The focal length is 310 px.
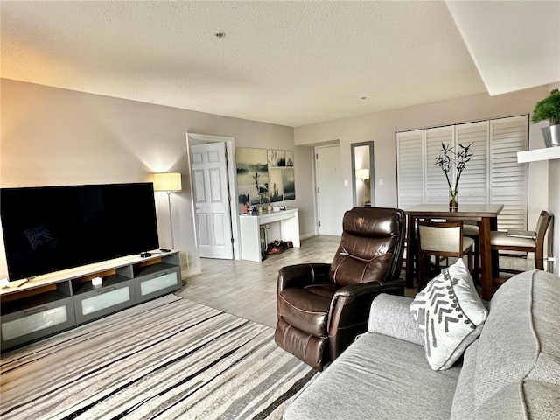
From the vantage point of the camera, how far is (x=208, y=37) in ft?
7.73

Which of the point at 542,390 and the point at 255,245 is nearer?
the point at 542,390

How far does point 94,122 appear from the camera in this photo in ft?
11.4

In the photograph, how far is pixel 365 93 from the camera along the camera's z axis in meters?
4.18

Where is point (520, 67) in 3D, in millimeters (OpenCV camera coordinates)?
(1714, -1015, 2232)

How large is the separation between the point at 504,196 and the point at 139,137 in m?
5.12

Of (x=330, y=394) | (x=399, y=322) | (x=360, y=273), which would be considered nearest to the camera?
(x=330, y=394)

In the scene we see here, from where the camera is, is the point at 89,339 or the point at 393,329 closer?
the point at 393,329

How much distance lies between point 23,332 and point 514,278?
3.55m

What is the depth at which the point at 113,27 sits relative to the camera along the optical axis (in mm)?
2143

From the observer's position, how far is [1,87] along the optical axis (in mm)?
2846

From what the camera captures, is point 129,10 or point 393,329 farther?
point 129,10

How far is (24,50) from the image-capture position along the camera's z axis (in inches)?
93.5

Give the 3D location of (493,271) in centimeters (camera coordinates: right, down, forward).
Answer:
(230, 67, 338)

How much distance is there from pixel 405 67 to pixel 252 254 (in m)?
3.44

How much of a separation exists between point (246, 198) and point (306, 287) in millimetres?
3225

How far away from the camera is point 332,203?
684cm

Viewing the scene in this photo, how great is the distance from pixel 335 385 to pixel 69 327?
2.75 meters

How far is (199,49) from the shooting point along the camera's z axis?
8.38ft

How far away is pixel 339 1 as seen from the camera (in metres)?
1.97

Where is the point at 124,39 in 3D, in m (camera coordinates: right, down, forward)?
(-1.15, -1.27, 2.33)

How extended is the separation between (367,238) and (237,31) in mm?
1864

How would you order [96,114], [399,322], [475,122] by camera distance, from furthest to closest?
[475,122], [96,114], [399,322]
